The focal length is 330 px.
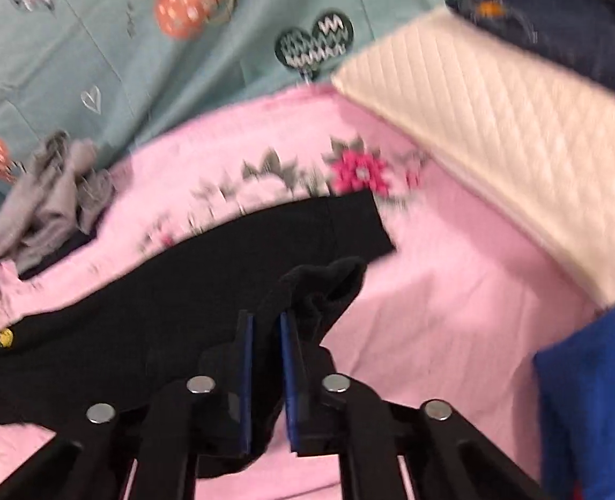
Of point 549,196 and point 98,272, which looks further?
point 98,272

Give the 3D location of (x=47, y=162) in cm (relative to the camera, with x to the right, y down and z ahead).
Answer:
(-41.0, -13.8, 39.2)

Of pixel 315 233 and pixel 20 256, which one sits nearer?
pixel 315 233

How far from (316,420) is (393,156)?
14.40 inches

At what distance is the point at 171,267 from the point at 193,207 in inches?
4.24

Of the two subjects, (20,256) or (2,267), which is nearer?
(20,256)

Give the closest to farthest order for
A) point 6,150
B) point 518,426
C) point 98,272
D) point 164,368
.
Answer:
point 518,426 → point 164,368 → point 98,272 → point 6,150

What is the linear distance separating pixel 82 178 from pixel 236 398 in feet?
1.775

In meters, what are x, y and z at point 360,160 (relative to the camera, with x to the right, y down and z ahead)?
(0.066, -0.108, 0.390)

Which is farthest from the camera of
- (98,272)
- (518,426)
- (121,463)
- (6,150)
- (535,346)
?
(6,150)

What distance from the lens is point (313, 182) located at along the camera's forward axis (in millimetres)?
386

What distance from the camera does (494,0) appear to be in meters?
0.258

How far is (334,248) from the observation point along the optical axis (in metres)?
0.303

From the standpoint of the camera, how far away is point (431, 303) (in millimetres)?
254

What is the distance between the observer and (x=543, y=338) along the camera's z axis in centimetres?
20.2

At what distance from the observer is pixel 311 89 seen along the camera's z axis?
0.479 meters

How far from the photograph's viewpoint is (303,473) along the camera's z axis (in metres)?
0.187

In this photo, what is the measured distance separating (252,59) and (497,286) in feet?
1.695

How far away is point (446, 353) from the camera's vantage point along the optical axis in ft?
0.730

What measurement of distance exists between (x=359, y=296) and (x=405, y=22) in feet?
1.646

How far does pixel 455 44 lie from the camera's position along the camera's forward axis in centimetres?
29.1

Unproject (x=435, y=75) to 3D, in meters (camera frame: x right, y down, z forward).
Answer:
(0.144, -0.185, 0.304)

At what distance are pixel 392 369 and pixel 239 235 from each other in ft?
0.698
